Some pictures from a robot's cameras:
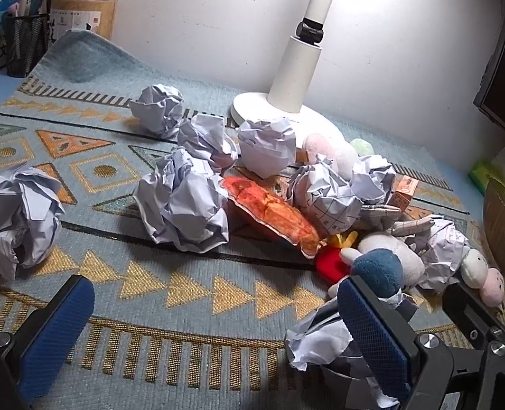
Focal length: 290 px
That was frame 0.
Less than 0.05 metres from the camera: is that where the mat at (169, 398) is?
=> No.
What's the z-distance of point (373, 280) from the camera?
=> It's 0.165 metres away.
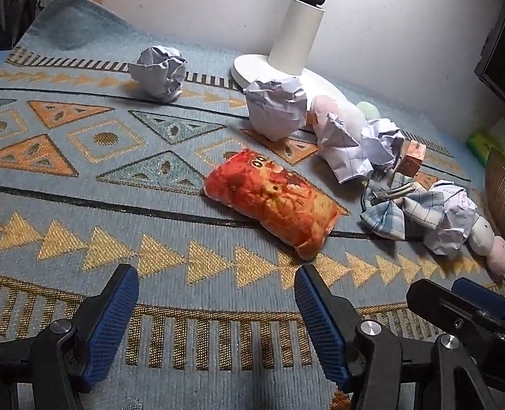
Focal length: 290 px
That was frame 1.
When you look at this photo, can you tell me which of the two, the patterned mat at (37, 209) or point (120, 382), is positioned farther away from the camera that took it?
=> Probably the patterned mat at (37, 209).
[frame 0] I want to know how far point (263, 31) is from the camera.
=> That's 0.373 metres.
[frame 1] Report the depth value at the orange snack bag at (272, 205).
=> Roughly 0.172 metres from the viewpoint.
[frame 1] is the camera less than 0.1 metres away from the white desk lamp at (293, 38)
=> No.
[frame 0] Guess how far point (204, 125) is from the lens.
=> That's 0.220 metres.
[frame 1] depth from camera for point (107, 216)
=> Around 0.149 metres.
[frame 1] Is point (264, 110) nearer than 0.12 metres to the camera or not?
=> No.
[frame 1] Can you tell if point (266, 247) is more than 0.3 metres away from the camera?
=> No.
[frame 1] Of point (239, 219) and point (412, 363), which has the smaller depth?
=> Point (412, 363) is closer to the camera.
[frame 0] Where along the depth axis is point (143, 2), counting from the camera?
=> 0.320 metres, roughly.
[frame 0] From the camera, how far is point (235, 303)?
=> The camera is 0.164 metres from point (235, 303).
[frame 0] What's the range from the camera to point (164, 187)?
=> Roughly 0.158 metres.
